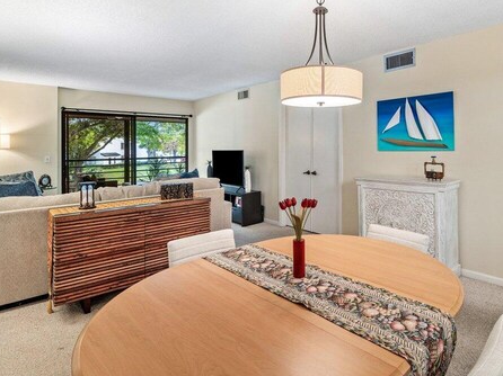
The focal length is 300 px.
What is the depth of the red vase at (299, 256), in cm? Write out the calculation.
Edges: (299, 238), (299, 278)
Actual size ≈ 18.9 cm
Size in pixels = 278 - 238 = 40 px
Depth = focal length × actual size / size in pixels = 300 × 18.9 / 40 = 141.8 cm
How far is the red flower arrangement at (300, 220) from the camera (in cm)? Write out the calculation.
Edges: (295, 197), (295, 238)
Actual size ≈ 19.6 cm
Size in pixels = 238 - 197 = 41 px
Depth = focal length × actual size / size in pixels = 300 × 19.6 / 41 = 143.4 cm
